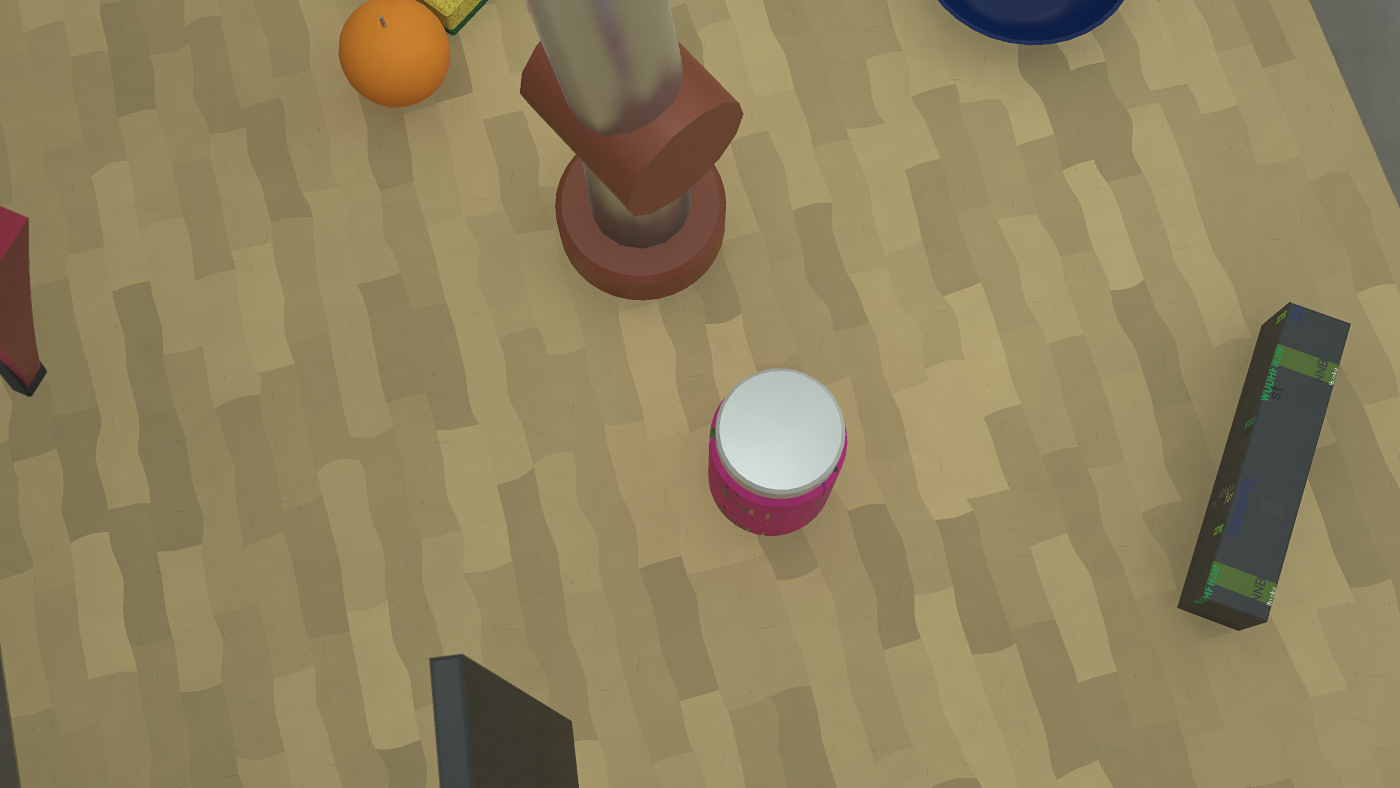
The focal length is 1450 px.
Is the breadth of the jar at (775, 451) smaller than 3 centimetres? Answer: no
Please work out how wide the box at (1264, 468) is. Reply in plain English. Answer: Around 5 centimetres across.
length the box at (1264, 468) please
Reply in plain English. Answer: Approximately 18 centimetres.
Checking: how far is the jar at (775, 451) from the box at (1264, 468)? Reply in plain English. Answer: Straight line: 28 centimetres.
